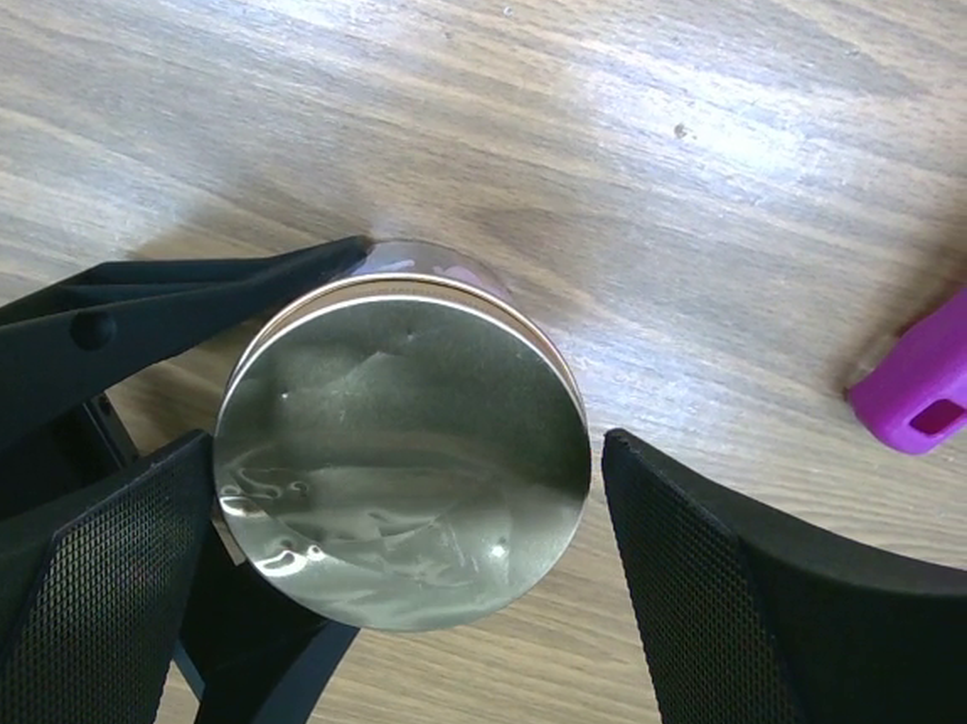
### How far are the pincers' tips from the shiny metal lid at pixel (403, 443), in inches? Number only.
0.3

